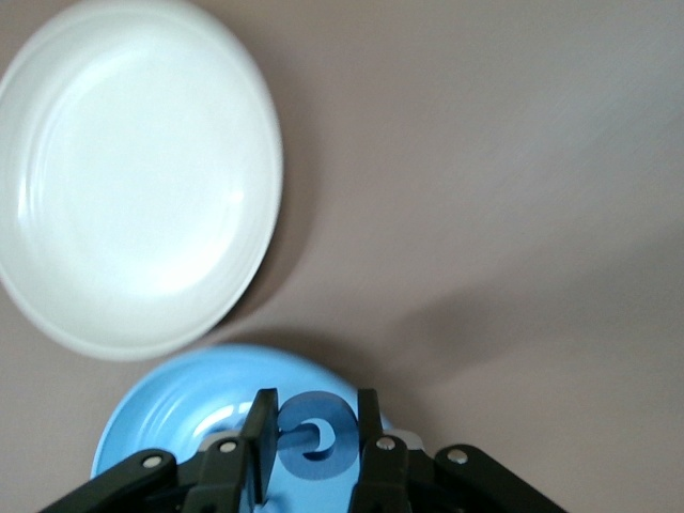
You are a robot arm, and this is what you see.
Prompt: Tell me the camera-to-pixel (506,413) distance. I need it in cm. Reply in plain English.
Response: About 21.4cm from the camera.

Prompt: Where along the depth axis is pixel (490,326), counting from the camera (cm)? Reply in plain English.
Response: Approximately 21.4cm.

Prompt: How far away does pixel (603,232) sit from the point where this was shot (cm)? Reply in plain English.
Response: Somewhere near 20.1cm.

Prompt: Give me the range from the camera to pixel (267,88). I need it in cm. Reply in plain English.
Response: I'd say 23.8cm.

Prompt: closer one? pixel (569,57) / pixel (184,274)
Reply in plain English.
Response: That would be pixel (569,57).

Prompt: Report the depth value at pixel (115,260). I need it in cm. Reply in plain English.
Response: Depth: 26.9cm.

